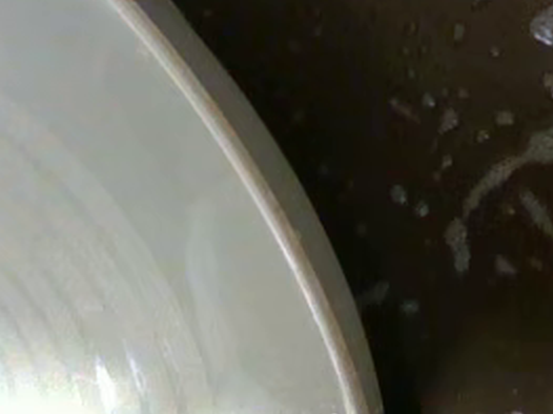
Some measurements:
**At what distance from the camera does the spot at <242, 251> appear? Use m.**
The spot at <242, 251> lies at roughly 0.096 metres from the camera.

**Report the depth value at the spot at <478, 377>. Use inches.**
Looking through the camera, the spot at <478, 377> is about 3.4 inches away.

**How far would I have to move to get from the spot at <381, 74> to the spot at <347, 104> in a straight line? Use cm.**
Measured in 3D, the distance from the spot at <381, 74> to the spot at <347, 104> is 0.6 centimetres.

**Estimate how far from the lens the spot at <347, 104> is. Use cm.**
From the lens, the spot at <347, 104> is about 8.2 centimetres away.

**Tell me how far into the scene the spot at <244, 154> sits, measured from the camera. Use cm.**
The spot at <244, 154> sits 8.8 centimetres from the camera.

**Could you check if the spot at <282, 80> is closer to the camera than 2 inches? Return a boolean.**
False

